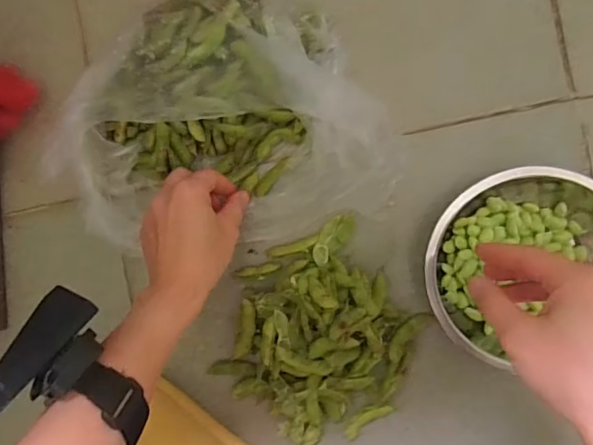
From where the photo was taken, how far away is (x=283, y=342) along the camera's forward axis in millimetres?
418

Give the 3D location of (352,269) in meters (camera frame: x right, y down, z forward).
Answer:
(0.046, 0.040, 0.433)

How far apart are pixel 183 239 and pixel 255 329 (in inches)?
4.86

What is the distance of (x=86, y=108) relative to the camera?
0.393 m

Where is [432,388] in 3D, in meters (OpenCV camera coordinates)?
(0.117, 0.144, 0.451)

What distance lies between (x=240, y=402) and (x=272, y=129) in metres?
0.246

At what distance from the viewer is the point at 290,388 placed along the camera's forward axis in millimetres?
434

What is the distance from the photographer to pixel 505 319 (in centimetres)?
29.9

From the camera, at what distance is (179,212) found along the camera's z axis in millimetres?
358

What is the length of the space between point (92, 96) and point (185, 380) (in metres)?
0.264

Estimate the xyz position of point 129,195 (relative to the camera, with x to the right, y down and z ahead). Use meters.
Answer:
(-0.149, -0.024, 0.438)

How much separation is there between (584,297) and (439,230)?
0.438 ft

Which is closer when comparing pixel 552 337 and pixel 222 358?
pixel 552 337

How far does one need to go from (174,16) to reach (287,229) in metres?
0.204

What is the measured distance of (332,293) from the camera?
0.406 meters

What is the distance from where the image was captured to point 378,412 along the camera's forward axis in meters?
0.445

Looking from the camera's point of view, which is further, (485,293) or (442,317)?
(442,317)

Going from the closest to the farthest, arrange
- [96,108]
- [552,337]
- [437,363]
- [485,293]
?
[552,337], [485,293], [96,108], [437,363]

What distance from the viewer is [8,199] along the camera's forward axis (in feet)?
1.539

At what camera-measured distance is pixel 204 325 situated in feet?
1.547

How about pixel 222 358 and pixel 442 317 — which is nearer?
pixel 442 317

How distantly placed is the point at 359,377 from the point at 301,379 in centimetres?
4.8

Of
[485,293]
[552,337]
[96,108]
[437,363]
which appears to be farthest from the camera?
[437,363]
